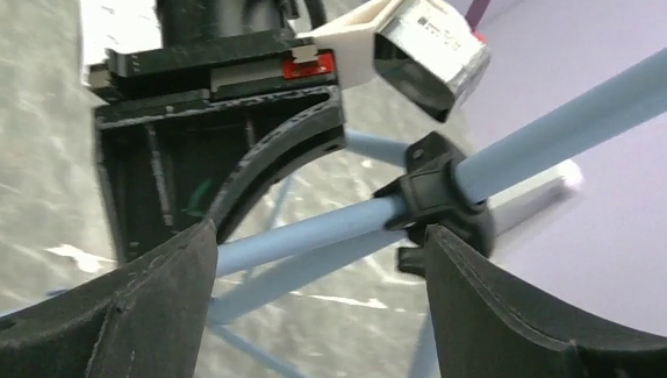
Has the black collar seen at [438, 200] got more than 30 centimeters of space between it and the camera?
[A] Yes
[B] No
[B] No

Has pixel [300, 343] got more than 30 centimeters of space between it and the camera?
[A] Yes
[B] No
[A] Yes

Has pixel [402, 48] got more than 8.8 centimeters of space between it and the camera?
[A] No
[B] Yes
[B] Yes

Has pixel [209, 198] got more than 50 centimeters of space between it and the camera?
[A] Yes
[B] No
[B] No

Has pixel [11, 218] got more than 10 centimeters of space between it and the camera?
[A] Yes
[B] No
[A] Yes

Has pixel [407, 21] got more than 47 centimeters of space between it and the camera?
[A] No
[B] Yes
[A] No

